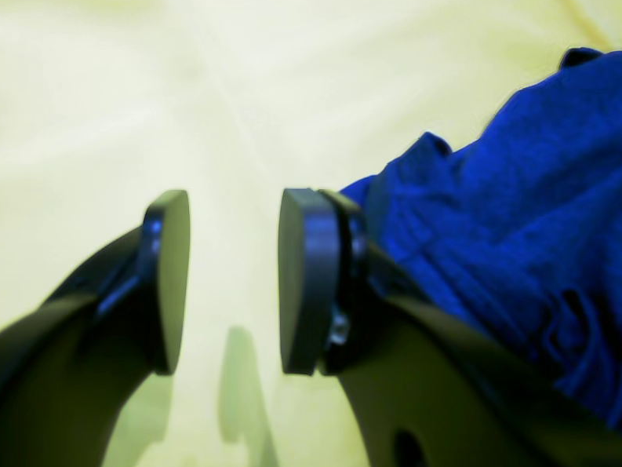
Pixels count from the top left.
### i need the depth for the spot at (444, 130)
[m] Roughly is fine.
Approximately 0.25 m.

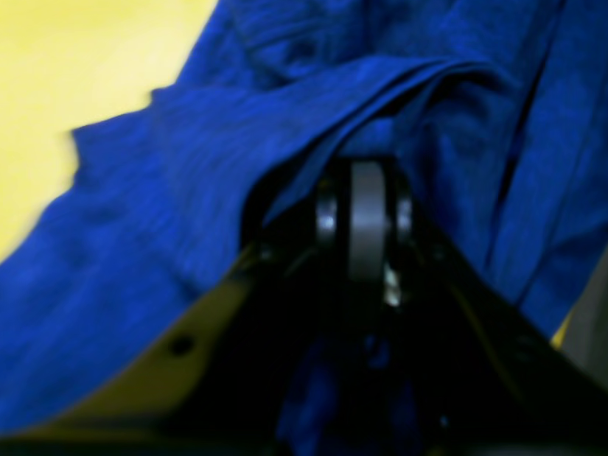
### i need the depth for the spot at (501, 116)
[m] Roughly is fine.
Approximately 0.13 m.

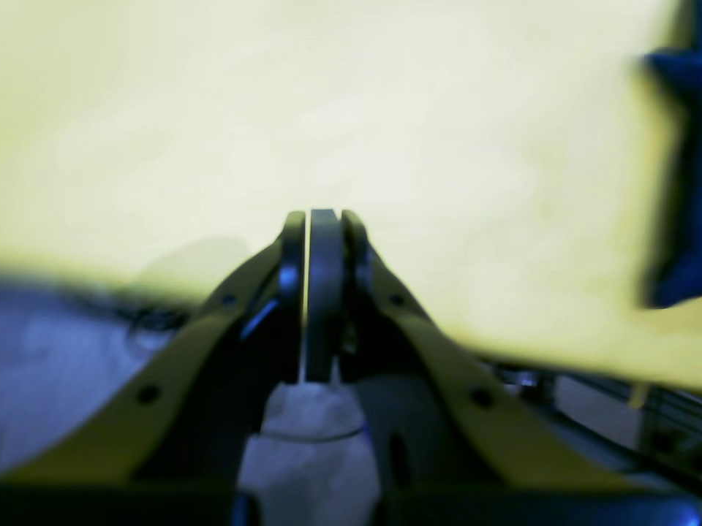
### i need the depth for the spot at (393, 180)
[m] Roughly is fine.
Approximately 0.17 m.

